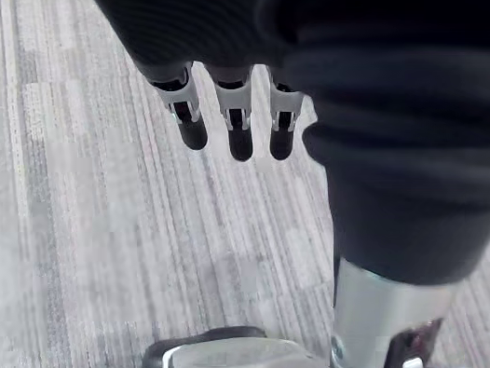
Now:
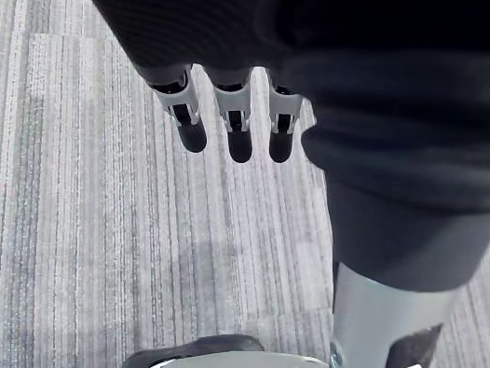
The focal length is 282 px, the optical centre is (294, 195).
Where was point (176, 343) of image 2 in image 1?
[190, 333]
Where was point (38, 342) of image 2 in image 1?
[73, 346]
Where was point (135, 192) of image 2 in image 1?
[134, 209]
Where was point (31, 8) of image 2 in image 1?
[19, 63]
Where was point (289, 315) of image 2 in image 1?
[286, 295]
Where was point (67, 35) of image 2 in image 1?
[54, 81]
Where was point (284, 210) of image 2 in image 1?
[269, 203]
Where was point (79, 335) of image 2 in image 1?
[106, 336]
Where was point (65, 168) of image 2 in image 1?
[72, 197]
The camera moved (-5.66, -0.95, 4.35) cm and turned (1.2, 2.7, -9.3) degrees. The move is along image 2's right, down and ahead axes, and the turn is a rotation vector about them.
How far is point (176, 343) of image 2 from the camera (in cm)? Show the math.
Same point in image 1: (190, 333)
Lens distortion: small
Corrected for the turn = (190, 333) rotated by (-1.2, -2.7, 9.3) degrees = (151, 323)
Disparity in x = 151 - 176 = -25 px
Pixels from centre = 151 - 294 = -143 px
Depth = (focal length · move right - pixels from centre · move ahead) / disparity = (282 · (-5.66) - (-143) · 4.35) / (-25) = (-1596.12 - (-622.05)) / (-25) = -974.07 / (-25) = 39.0 cm
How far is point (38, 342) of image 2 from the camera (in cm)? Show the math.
Same point in image 1: (73, 346)
Lens distortion: small
Corrected for the turn = (73, 346) rotated by (-1.2, -2.7, 9.3) degrees = (25, 319)
Disparity in y = 319 - 342 = -23 px
Pixels from centre = 319 - 195 = 124 px
Depth = (focal length · move down - pixels from centre · move ahead) / disparity = (282 · (-0.95) - 124 · 4.35) / (-23) = (-267.9 - 539.4) / (-23) = -807.3 / (-23) = 35.1 cm
